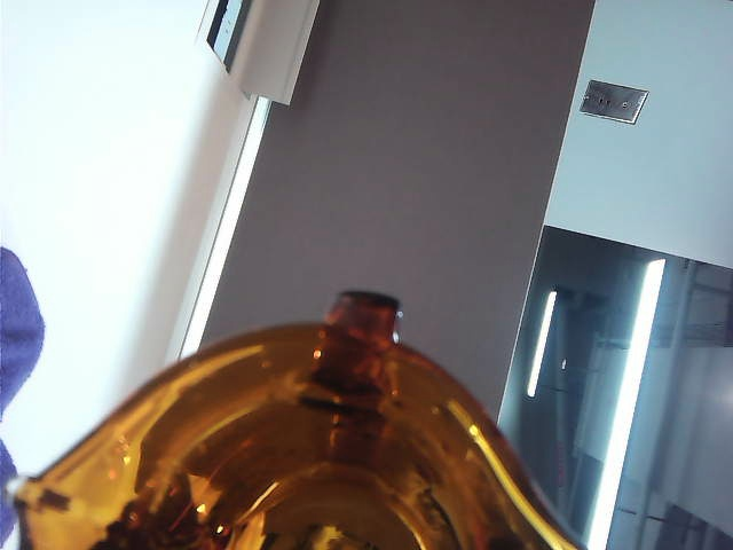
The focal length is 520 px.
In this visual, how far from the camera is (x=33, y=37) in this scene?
0.287 meters

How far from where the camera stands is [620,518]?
330.2 centimetres

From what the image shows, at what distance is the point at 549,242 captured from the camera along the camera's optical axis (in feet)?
10.958

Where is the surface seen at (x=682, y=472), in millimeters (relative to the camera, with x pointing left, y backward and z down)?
(-1823, -3083, 1175)

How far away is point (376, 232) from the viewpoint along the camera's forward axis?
55.6cm

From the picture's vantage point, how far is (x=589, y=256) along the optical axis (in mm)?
3233

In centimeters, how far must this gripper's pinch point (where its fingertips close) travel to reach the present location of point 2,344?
25.7

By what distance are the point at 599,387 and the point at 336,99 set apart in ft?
11.016

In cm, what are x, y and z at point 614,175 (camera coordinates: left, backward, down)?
(-98.7, -214.0, -39.9)

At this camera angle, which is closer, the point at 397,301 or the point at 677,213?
the point at 397,301

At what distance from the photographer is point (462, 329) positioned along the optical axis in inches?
21.03

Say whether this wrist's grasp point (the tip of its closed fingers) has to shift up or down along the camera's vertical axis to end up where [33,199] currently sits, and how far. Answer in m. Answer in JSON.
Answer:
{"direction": "up", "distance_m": 0.082}

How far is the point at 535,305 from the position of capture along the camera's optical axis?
11.347 feet

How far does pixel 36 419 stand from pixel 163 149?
229 mm

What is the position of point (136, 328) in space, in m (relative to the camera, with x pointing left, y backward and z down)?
(0.213, -0.471, 0.049)

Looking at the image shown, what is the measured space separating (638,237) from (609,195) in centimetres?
23.7

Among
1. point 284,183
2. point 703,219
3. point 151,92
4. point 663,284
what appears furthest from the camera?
point 663,284

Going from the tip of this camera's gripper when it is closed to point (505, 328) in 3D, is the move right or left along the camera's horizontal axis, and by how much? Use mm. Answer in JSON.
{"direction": "right", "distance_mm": 144}

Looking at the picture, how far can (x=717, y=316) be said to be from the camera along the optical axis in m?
2.863

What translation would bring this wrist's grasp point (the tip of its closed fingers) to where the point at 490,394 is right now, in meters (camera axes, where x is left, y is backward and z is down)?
(-0.127, -0.428, 0.085)

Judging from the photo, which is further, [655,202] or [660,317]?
[660,317]

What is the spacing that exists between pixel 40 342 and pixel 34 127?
12.4 cm

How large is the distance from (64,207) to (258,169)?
10.10 inches

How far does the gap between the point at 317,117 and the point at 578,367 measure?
3.285 metres

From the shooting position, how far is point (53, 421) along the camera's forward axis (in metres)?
0.386

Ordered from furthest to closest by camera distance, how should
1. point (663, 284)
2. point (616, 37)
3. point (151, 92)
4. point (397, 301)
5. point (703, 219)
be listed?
1. point (663, 284)
2. point (703, 219)
3. point (616, 37)
4. point (397, 301)
5. point (151, 92)

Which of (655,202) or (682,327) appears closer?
(655,202)
